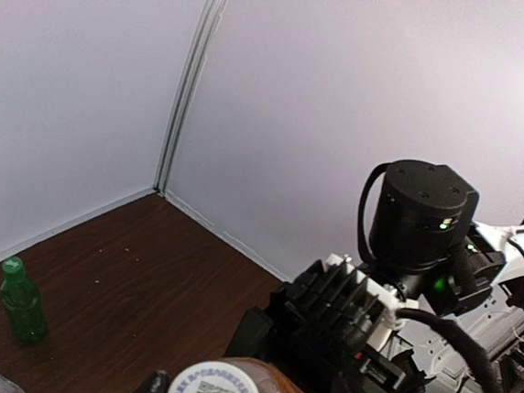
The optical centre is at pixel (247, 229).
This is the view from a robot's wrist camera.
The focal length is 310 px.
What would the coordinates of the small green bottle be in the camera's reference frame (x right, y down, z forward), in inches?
(-12.0, 3.3, 12.9)
